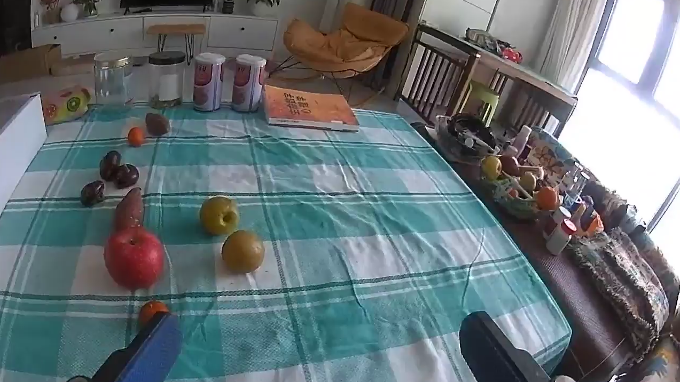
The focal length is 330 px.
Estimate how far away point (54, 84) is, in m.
1.873
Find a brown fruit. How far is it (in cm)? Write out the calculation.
Location: (244, 247)
Edges: (230, 235), (256, 269)
Size in pixels = √((256 − 230)² + (269 − 235)²) = 43 px
Physical size ≈ 4.5 cm
Depth = focal length × physical size / size in pixels = 330 × 4.5 / 43 = 34.5 cm
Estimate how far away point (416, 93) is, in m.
2.346
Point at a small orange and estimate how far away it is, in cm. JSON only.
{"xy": [137, 136], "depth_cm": 48.9}
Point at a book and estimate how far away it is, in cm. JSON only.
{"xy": [286, 108], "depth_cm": 64.2}
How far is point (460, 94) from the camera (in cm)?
184.4
